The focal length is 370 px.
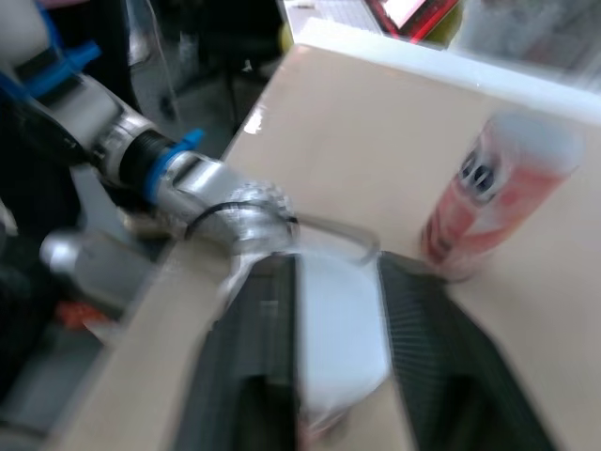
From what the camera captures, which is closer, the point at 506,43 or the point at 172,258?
the point at 172,258

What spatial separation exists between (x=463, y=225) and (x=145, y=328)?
0.266 m

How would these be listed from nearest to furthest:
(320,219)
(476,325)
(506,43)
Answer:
(476,325) → (320,219) → (506,43)

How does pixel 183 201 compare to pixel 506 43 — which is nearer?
pixel 183 201

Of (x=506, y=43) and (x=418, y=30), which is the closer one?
(x=418, y=30)

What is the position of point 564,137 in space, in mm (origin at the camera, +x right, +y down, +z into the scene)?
(179, -62, 246)

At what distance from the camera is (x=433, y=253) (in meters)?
0.338

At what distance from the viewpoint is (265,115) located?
0.466m

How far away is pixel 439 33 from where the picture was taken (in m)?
0.755

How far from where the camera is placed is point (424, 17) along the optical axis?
0.705m

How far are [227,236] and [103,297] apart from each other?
28.7 centimetres

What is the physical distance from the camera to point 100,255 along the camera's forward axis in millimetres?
474

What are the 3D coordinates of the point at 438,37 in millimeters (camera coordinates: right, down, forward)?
(284, -402, 759)

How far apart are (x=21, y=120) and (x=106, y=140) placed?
74 mm

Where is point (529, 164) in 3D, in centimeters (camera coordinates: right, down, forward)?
(14.7, -4.1, 23.6)

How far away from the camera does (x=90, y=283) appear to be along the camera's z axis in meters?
0.463

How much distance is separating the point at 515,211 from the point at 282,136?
0.897 ft

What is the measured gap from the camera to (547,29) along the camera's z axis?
91.0cm

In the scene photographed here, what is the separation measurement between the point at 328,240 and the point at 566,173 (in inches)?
7.72

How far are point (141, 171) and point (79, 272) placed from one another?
0.213m

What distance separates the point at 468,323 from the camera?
0.070 m

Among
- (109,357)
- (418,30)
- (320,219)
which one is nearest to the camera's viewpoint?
(109,357)

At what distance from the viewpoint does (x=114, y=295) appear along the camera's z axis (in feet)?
1.614
